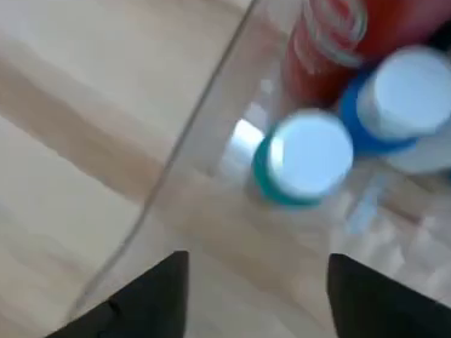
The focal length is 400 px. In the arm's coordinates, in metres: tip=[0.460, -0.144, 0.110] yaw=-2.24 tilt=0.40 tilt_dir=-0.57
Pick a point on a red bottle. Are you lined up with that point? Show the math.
Red bottle: pixel (363, 18)
Where the gripper would land: (250, 241)
Gap right in the image ~ 0.032 m
Gap up in the image ~ 0.077 m
Image right, in the arm's axes = (cos(yaw), sin(yaw)) = (cos(-2.24), sin(-2.24)) = (-0.620, -0.784)
Image up, in the arm's axes = (-sin(yaw), cos(yaw)) = (0.784, -0.620)
Move = gap right * image right + gap up * image up = 0.032 * (-0.620, -0.784) + 0.077 * (0.784, -0.620) = (0.041, -0.073) m
Target = tip + move = (0.460, -0.144) + (0.041, -0.073) = (0.501, -0.217) m
Distance to move = sqrt(0.041**2 + (-0.073)**2) = 0.084 m
Lined up (within 0.02 m)? 0.084 >= 0.02, so no
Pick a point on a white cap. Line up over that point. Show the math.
White cap: pixel (409, 96)
Where the gripper would land: (250, 241)
Gap right in the image ~ 0.047 m
Gap up in the image ~ 0.053 m
Image right, in the arm's axes = (cos(yaw), sin(yaw)) = (cos(-2.24), sin(-2.24)) = (-0.620, -0.784)
Image up, in the arm's axes = (-sin(yaw), cos(yaw)) = (0.784, -0.620)
Move = gap right * image right + gap up * image up = 0.047 * (-0.620, -0.784) + 0.053 * (0.784, -0.620) = (0.012, -0.070) m
Target = tip + move = (0.460, -0.144) + (0.012, -0.070) = (0.472, -0.214) m
Distance to move = sqrt(0.012**2 + (-0.070)**2) = 0.071 m
Lined up before moving (within 0.02 m)? 0.071 >= 0.02, so no
